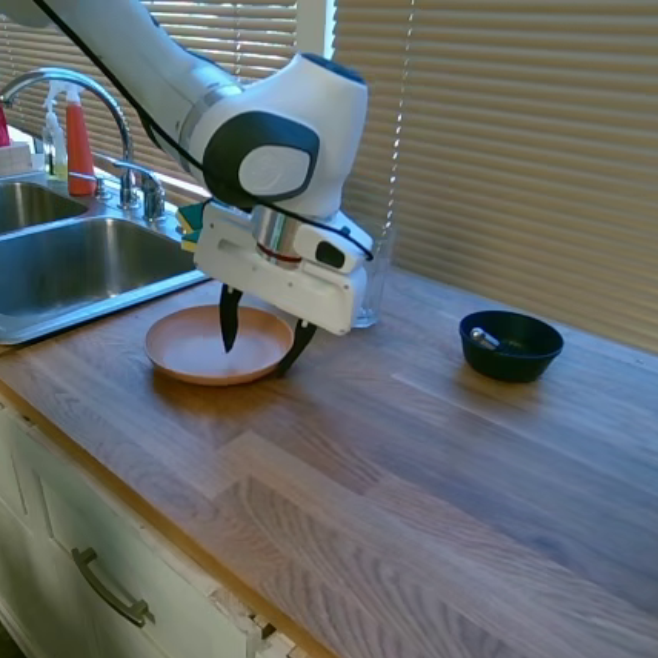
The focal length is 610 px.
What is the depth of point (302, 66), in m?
0.52
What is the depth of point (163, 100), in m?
0.55
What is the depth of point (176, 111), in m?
0.54
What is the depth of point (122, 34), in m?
0.50
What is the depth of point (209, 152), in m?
0.50
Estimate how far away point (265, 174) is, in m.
0.52
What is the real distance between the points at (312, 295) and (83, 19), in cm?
32.8
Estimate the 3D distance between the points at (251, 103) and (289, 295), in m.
0.22
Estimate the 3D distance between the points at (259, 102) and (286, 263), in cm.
17.6
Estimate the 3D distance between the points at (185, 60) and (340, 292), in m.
0.27
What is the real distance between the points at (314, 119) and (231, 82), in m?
0.08
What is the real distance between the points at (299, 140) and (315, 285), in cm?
17.2
